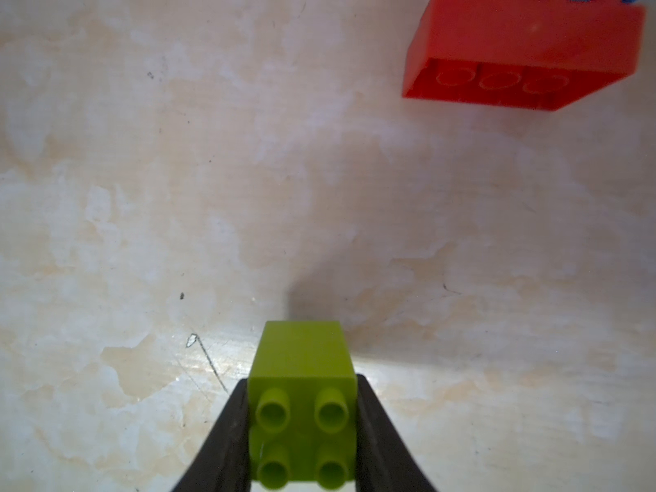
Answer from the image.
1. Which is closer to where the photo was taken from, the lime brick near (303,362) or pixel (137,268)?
lime brick near (303,362)
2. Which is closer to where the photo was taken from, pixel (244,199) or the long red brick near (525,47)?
long red brick near (525,47)
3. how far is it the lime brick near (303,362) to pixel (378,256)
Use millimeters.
60
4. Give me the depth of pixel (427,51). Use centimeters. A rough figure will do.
10
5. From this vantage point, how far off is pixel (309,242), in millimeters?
129
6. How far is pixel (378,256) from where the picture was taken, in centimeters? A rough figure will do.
13
